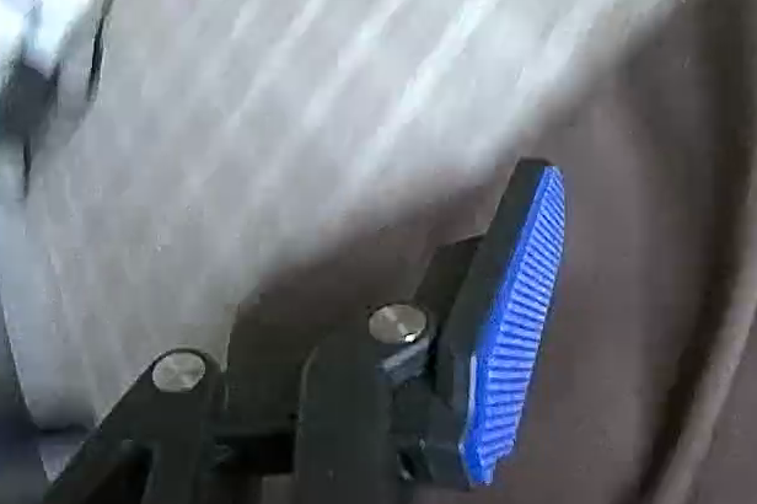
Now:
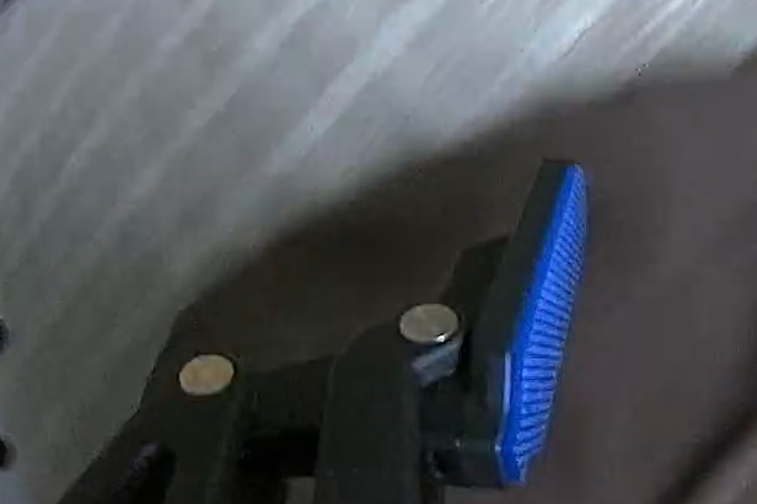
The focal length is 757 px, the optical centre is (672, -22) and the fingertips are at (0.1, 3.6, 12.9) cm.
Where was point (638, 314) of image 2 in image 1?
[605, 308]
